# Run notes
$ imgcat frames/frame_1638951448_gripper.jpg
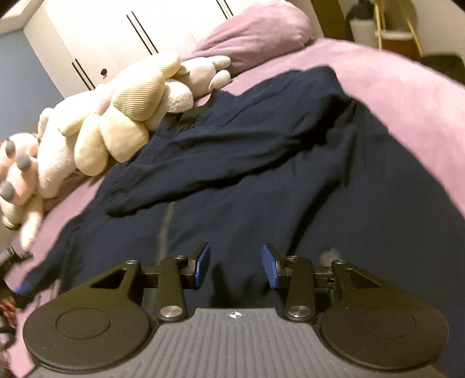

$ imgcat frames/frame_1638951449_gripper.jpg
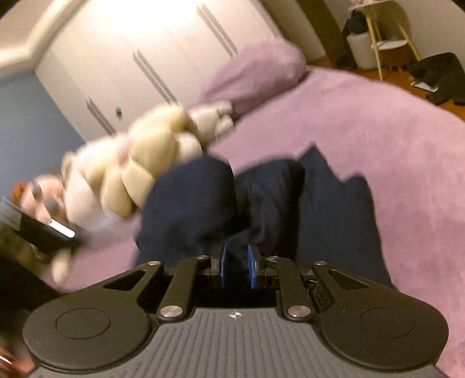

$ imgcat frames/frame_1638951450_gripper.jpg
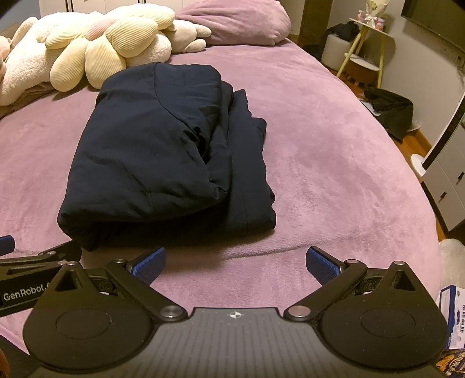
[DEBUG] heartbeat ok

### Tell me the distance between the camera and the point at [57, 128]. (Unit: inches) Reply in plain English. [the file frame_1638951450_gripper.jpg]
Its depth is about 16.8 inches.

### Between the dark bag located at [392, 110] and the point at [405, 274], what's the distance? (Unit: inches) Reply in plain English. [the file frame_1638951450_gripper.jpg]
About 75.5 inches, straight-line.

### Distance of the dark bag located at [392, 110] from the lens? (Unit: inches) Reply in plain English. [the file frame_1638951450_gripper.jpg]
52.5 inches, roughly.

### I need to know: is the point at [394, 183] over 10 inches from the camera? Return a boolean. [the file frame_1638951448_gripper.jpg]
False

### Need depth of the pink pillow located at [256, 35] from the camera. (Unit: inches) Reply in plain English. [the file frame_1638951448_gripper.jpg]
Depth: 24.0 inches.

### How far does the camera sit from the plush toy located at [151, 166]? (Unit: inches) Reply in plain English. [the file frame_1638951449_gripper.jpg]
Roughly 26.1 inches from the viewpoint.

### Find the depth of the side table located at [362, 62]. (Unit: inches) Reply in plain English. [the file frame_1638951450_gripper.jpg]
It's 60.4 inches away.

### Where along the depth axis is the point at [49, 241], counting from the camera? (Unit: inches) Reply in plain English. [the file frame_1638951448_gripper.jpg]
Its depth is about 20.7 inches.

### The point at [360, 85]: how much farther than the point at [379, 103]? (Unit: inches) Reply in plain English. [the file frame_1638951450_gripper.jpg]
Estimated 14.9 inches.

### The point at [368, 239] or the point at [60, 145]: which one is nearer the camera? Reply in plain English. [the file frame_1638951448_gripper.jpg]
The point at [368, 239], it seems.

